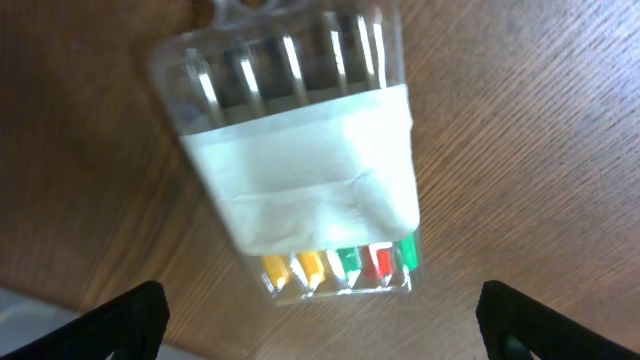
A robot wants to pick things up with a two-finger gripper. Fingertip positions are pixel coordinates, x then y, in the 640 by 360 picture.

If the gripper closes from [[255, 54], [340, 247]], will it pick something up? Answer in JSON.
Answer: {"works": true}

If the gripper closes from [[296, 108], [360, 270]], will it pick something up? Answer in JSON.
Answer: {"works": false, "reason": "finger_hits_object"}

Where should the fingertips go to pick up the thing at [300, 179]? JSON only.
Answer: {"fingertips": [[203, 185], [433, 142]]}

